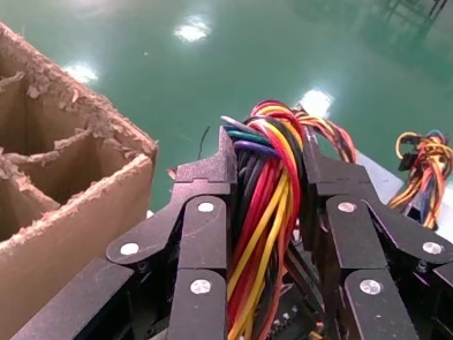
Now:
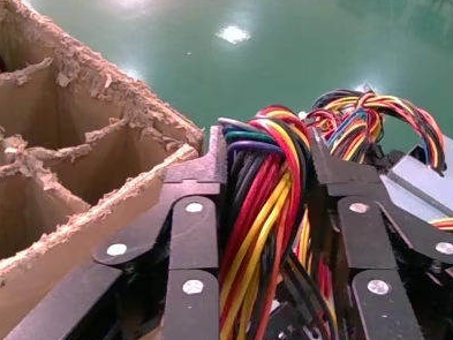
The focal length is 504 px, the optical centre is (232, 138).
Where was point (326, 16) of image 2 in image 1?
[281, 22]
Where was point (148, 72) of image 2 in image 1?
[104, 71]
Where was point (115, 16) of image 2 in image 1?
[73, 14]
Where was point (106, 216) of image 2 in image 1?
[74, 214]
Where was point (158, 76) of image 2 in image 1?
[114, 76]
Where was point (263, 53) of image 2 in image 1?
[219, 55]
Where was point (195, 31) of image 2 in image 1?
[152, 30]
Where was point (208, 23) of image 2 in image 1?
[165, 23]
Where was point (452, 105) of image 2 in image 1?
[395, 112]
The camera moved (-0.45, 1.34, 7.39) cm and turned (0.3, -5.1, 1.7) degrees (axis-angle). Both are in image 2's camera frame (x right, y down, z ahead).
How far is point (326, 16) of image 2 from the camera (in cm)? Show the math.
Match in image 1: (281, 22)
Lens distortion: small
With the camera's turn undone = (281, 22) rotated by (-0.3, 5.1, -1.7) degrees = (323, 21)
Disparity in y = 21 - 16 = 5 px, too small to triangulate
Depth ≈ 296.1 cm
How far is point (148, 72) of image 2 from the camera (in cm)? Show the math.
Match in image 1: (104, 71)
Lens distortion: small
With the camera's turn undone = (104, 71) rotated by (-0.3, 5.1, -1.7) degrees = (149, 78)
Disparity in y = 78 - 72 = 6 px, too small to triangulate
Depth ≈ 219.2 cm
